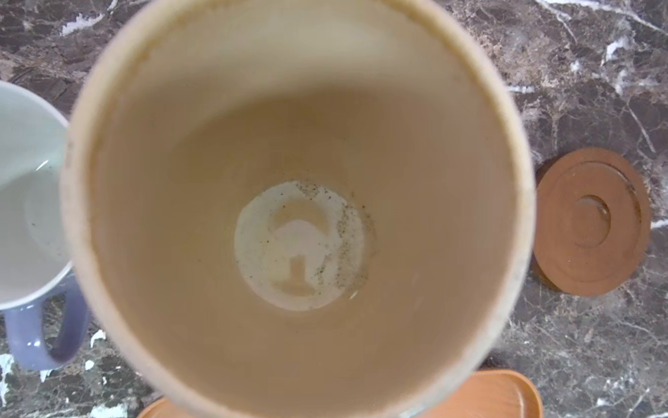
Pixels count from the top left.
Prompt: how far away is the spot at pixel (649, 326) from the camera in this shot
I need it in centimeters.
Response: 30.9 cm

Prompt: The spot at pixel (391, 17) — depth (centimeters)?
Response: 6.9 cm

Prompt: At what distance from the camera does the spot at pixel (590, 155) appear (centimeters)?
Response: 28.9 cm

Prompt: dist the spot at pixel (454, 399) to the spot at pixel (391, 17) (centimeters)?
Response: 27.2 cm

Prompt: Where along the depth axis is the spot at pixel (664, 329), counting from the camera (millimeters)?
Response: 312 mm

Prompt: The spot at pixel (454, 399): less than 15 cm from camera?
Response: No

